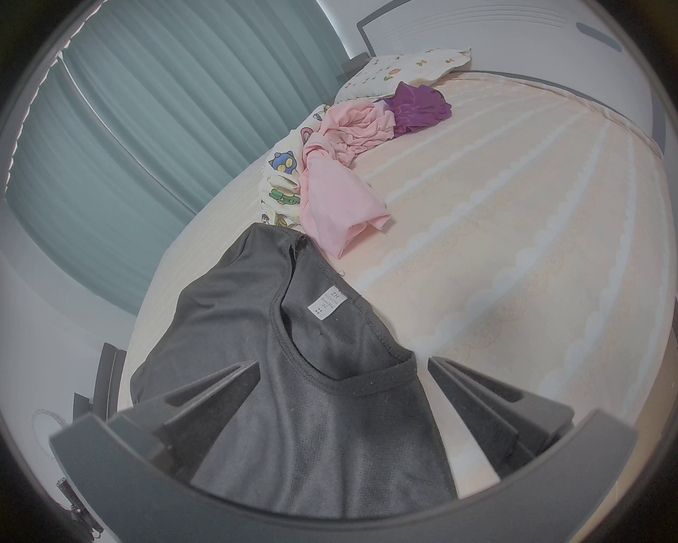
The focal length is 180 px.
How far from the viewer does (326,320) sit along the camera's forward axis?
15.6cm

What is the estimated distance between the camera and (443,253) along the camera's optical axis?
0.469ft

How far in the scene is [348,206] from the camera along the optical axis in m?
0.173

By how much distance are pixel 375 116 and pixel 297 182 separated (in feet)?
0.696

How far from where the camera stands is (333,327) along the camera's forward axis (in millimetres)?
149

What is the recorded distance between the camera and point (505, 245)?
4.65 inches

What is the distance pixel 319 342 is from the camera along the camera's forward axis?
148mm

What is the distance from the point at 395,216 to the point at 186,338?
370mm

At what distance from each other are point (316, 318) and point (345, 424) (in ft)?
0.292

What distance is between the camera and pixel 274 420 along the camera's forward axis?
0.396 feet

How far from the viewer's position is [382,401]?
0.340ft

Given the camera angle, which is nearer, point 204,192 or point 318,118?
point 318,118

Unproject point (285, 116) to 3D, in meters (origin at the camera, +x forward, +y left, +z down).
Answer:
(1.061, 0.392, -1.147)

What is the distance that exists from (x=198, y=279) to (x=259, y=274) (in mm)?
161

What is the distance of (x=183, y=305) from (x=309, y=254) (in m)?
0.276

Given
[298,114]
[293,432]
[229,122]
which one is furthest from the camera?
[298,114]

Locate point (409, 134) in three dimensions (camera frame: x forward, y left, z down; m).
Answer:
(0.283, -0.134, -0.261)

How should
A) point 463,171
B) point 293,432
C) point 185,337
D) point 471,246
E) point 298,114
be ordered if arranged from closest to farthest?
point 293,432 < point 471,246 < point 463,171 < point 185,337 < point 298,114

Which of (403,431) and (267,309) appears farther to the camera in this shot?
(267,309)

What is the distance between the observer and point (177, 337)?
261 millimetres

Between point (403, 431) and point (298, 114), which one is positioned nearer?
point (403, 431)

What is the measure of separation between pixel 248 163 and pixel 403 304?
1551mm

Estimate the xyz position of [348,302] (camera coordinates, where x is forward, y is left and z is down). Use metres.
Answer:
(0.158, -0.008, 0.026)
